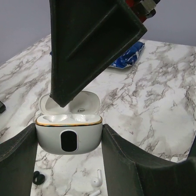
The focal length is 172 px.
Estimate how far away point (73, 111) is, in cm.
14.2
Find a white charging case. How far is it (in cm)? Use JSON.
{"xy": [69, 139], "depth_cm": 12.8}
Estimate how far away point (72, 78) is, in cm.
12.7
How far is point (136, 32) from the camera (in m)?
0.106
